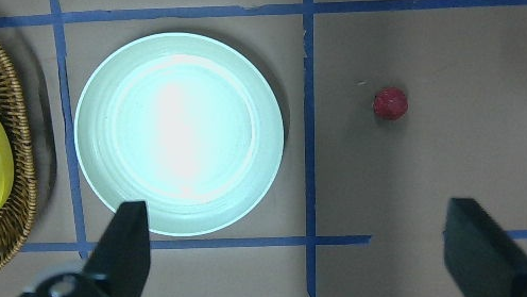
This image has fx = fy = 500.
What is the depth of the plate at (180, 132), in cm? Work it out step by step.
Real span ≈ 19.8 cm
Opposite edges: (86, 83), (272, 181)
Apparent span = √((272 - 86)² + (181 - 83)²) = 210 px
Distance from the camera = focal length · real span / apparent span = 500 · 19.8 / 210 = 47.1 cm
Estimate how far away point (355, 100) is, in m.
0.483
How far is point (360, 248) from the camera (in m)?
0.515
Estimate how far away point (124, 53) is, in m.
0.457
